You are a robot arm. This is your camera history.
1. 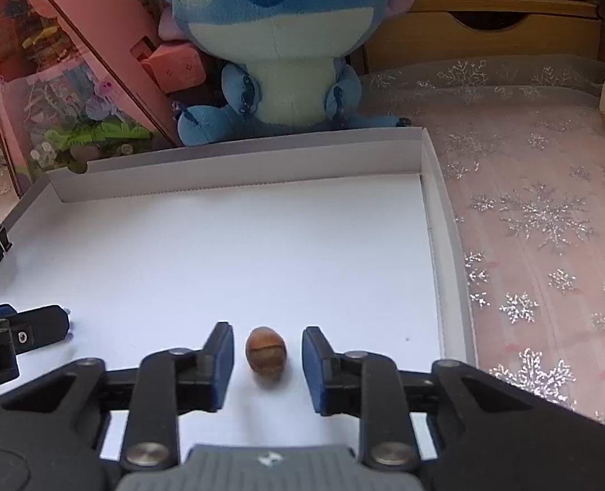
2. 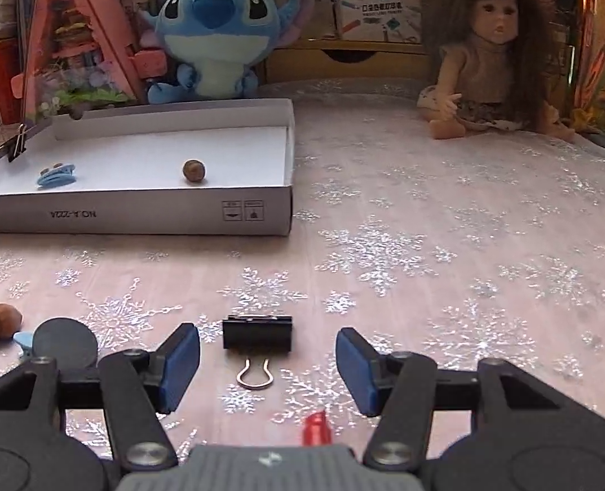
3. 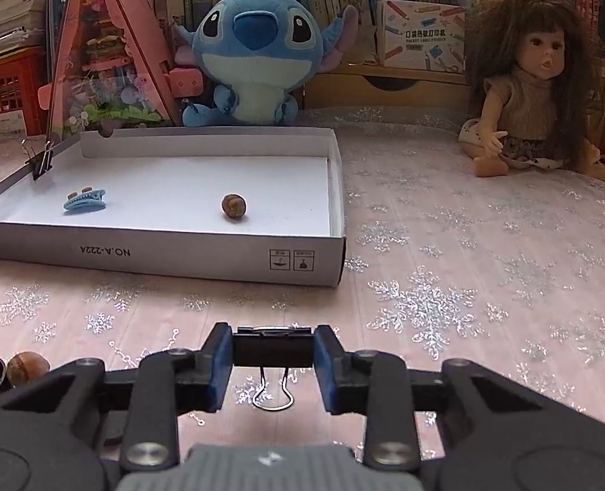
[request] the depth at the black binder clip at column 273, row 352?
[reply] Approximately 14.1 cm
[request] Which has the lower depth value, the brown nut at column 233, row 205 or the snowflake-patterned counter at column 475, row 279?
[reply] The snowflake-patterned counter
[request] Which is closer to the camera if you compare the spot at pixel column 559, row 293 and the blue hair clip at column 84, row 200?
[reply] The spot at pixel column 559, row 293
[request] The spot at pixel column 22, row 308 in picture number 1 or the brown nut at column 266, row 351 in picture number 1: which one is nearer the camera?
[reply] The brown nut at column 266, row 351 in picture number 1
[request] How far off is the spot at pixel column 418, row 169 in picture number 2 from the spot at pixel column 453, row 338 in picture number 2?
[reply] Approximately 20.7 cm
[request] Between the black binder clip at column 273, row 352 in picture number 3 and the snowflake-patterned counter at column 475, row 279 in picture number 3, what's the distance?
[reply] Approximately 18.4 cm
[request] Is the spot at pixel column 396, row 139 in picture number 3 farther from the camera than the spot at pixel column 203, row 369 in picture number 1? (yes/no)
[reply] Yes
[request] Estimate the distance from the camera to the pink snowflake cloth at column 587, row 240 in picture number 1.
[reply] Approximately 20.0 cm
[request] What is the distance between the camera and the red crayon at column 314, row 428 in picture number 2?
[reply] Approximately 15.4 cm
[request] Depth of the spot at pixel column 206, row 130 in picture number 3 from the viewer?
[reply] Approximately 43.6 cm
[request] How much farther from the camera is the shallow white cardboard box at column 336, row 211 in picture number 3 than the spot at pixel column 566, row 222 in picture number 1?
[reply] 8.9 cm
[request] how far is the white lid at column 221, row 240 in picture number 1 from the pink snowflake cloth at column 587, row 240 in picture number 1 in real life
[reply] Approximately 21.7 cm
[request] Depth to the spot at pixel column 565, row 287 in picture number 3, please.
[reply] Approximately 26.2 cm
